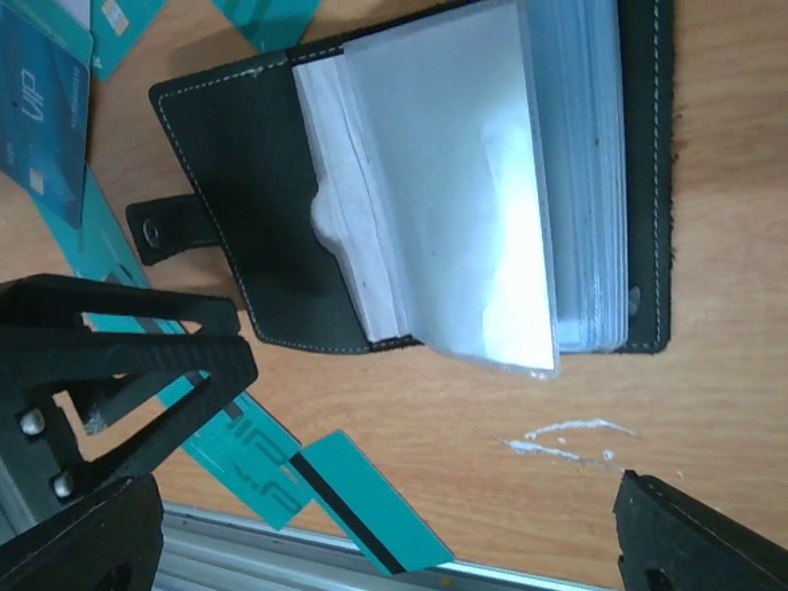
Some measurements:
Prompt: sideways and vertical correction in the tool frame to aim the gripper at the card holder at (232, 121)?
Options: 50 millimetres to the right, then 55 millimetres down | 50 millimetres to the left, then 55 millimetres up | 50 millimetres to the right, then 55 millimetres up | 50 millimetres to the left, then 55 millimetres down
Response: 50 millimetres to the left, then 55 millimetres up

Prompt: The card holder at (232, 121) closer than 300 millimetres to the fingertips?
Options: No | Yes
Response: Yes

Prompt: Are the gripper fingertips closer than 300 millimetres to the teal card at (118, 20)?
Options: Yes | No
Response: Yes

